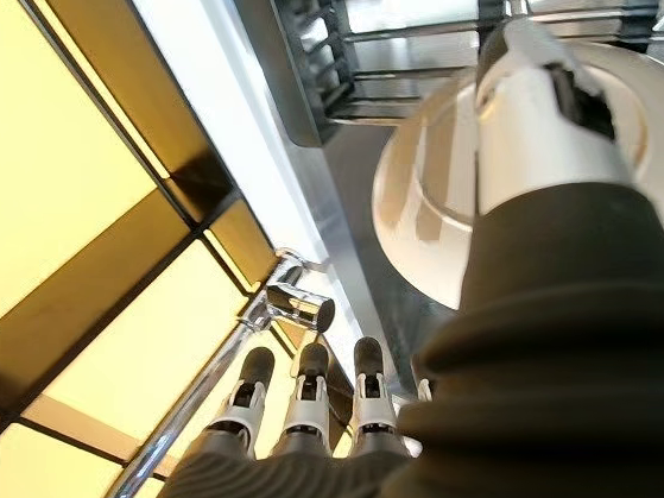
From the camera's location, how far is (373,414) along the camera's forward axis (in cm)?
10.2

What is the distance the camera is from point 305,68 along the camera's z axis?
10.64 inches

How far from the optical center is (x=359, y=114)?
300 mm

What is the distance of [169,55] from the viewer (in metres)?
0.311

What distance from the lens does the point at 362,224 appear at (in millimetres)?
381

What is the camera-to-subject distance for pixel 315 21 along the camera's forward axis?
253 millimetres

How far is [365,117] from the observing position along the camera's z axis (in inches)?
11.80

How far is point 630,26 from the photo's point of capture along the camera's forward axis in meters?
0.221

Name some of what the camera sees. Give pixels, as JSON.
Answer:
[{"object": "plate", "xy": [438, 210]}]
